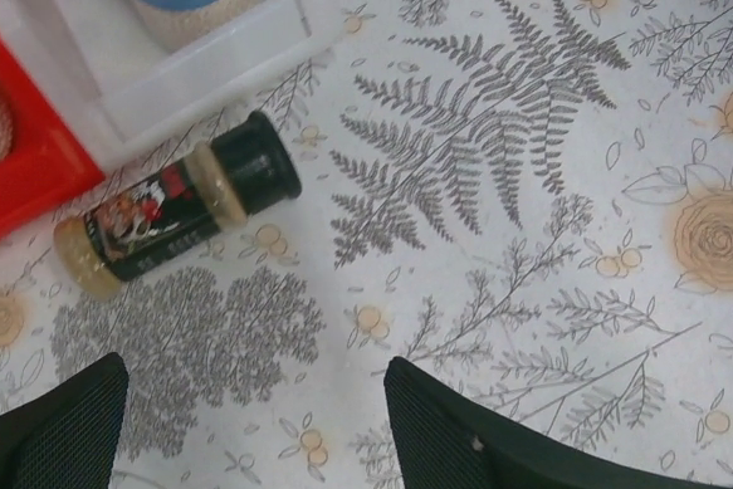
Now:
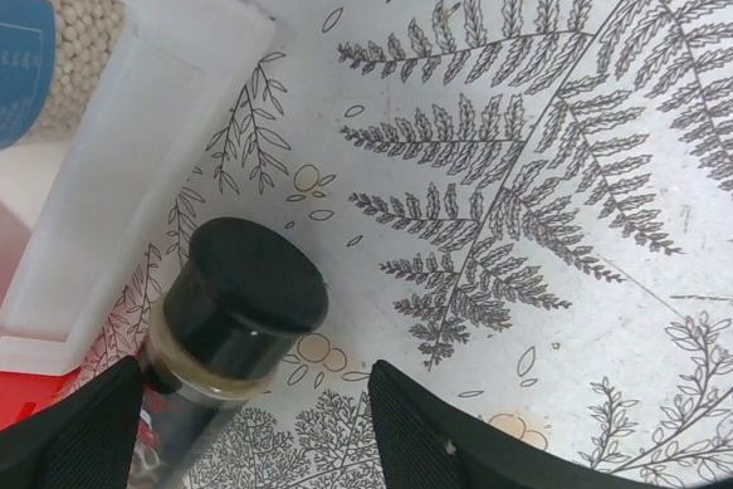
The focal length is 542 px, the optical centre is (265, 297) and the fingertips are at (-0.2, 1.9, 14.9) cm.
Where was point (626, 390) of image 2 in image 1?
[439, 305]
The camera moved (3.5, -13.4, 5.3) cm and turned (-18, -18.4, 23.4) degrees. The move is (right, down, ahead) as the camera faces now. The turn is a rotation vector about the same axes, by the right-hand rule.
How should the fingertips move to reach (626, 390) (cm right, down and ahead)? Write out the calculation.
In image 1: (439, 305)
Lens distortion: small
Corrected for the turn = (439, 305) rotated by (18, 18.4, -23.4) degrees = (626, -15)
Shift in y = -15 - 390 = -405 px
Pixels from centre = -15 - 297 = -312 px
Depth = (focal length * move down - pixels from centre * move ahead) / shift = (542 * (-13.4) - (-312) * 5.3) / (-405) = (-7262.8 - (-1653.6)) / (-405) = -5609.2 / (-405) = 13.8 cm
Right of the camera = (x - centre x) * depth / focal length = (626 - 265) * 13.8 / 542 = 9.2 cm
Down from the camera = (y - centre y) * depth / focal length = (390 - 297) * 13.8 / 542 = 2.4 cm
Offset = (right, down, depth) - fingertips = (9.2, 2.4, 13.8) - (-0.2, 1.9, 14.9) = (9.4, 0.5, -1.1) cm
Between the fingers? no
